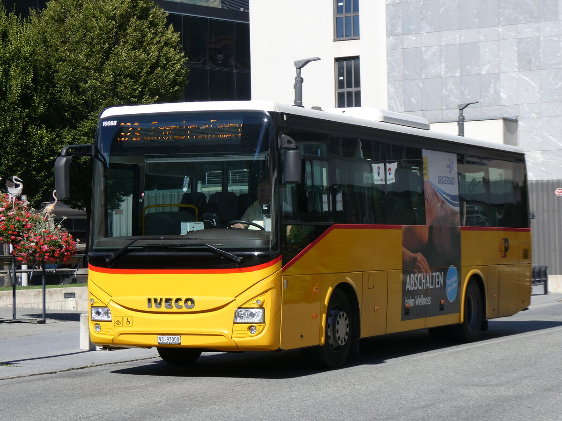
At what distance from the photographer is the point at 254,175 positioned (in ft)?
33.0

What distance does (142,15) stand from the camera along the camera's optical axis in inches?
1379

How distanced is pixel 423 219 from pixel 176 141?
480 centimetres

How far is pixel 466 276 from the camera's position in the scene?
14.9m

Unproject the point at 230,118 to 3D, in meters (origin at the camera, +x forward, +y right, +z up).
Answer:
(10.25, -0.58, 1.07)

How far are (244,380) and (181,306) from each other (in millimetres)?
1132

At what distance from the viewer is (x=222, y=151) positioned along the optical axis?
1017 cm

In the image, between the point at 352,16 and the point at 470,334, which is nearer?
the point at 470,334

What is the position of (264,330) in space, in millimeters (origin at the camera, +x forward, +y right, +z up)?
(9852, -180, -1338)

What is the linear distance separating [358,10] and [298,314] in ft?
127

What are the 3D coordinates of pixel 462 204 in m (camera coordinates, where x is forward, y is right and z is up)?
(14.86, 3.05, 0.11)

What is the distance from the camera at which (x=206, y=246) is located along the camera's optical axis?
10000mm

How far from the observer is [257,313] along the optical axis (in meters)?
9.88

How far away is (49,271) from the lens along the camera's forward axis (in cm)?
3106

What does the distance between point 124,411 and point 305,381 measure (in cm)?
264

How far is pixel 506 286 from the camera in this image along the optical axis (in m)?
16.3

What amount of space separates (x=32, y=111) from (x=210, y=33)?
2364cm

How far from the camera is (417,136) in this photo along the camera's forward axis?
13703 millimetres

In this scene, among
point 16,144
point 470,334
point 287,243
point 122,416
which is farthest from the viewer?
point 16,144

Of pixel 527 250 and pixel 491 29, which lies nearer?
pixel 527 250

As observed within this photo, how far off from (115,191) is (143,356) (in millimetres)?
3671

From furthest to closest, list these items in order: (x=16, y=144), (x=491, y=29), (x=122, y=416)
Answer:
(x=491, y=29) → (x=16, y=144) → (x=122, y=416)

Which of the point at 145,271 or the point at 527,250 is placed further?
the point at 527,250
